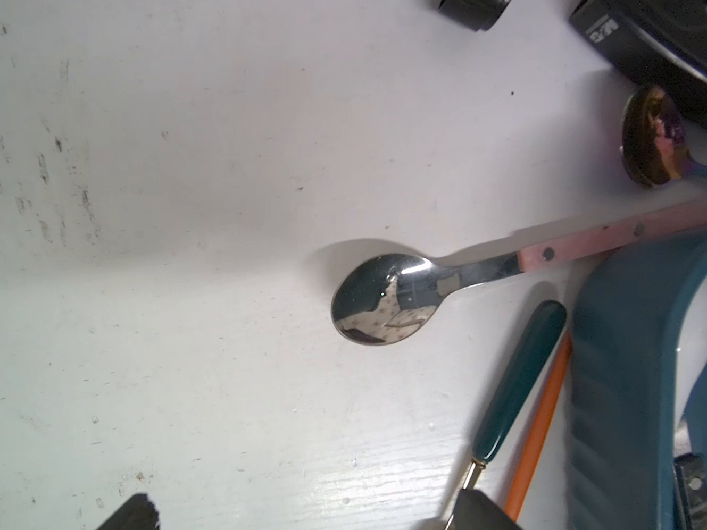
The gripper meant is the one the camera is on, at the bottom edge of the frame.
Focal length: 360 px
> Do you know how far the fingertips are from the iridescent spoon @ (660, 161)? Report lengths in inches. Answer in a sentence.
The gap between the jaw tips and the iridescent spoon @ (660, 161) is about 8.4 in.
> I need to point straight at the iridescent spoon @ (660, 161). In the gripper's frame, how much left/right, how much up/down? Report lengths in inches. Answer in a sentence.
To center the iridescent spoon @ (660, 161) on the tool axis, the gripper moves 6.5 in right and 2.7 in up.
